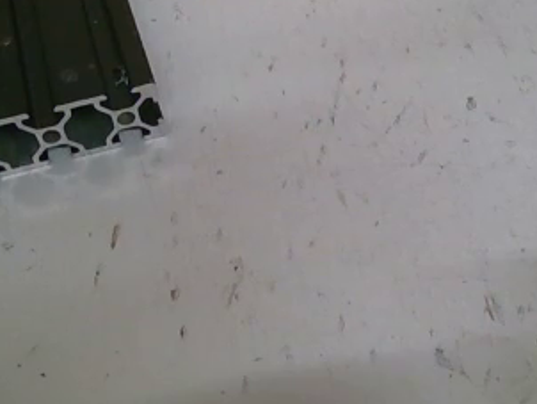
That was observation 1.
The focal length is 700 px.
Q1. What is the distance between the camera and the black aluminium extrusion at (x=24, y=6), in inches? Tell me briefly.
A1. Close to 8.2 inches.

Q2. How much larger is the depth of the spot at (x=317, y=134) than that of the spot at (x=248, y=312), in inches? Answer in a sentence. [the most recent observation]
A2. I'd say 1.3 inches.

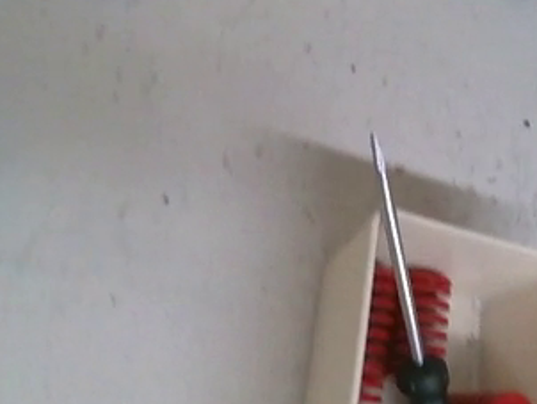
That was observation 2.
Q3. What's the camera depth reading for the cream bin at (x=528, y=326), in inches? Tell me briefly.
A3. 12.8 inches from the camera.

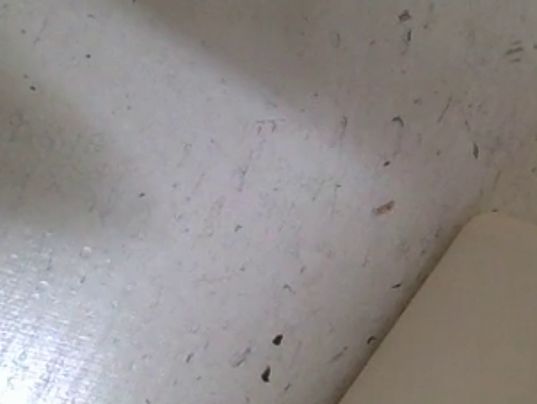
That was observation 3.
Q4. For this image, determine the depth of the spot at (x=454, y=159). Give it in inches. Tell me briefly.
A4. About 6.3 inches from the camera.

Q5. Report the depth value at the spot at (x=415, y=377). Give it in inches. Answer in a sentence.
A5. The depth is 6.0 inches.

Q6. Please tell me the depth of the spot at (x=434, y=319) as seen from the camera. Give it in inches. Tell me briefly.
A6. Somewhere near 6.2 inches.

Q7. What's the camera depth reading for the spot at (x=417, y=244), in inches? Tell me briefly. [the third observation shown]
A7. Roughly 6.4 inches from the viewpoint.

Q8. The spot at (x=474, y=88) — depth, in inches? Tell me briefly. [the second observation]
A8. Looks like 16.0 inches.

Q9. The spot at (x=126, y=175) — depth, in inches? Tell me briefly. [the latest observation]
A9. Approximately 4.8 inches.

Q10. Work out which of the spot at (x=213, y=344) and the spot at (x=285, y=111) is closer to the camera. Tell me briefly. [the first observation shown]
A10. Going with the spot at (x=213, y=344).

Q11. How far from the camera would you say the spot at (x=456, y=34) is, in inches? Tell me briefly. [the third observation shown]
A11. Depth: 5.8 inches.

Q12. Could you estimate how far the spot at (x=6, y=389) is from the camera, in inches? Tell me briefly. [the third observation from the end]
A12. Roughly 6.2 inches.

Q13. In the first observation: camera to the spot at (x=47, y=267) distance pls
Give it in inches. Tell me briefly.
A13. Somewhere near 6.9 inches.

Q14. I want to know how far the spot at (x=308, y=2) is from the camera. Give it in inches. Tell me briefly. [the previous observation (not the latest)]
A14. Somewhere near 15.3 inches.

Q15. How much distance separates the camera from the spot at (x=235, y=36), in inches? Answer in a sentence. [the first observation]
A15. I'd say 8.9 inches.

